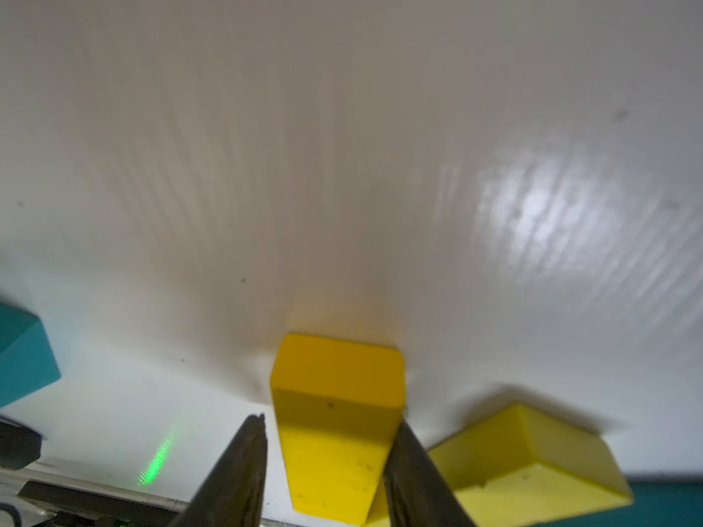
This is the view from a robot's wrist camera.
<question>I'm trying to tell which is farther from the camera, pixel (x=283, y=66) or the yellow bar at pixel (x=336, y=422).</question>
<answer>the yellow bar at pixel (x=336, y=422)</answer>
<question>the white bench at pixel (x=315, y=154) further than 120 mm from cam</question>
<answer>no</answer>
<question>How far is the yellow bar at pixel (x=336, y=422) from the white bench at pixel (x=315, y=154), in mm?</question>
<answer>56 mm</answer>
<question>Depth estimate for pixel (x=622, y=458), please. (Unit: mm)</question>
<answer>93 mm</answer>
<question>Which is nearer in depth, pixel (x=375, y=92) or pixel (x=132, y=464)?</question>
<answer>pixel (x=375, y=92)</answer>
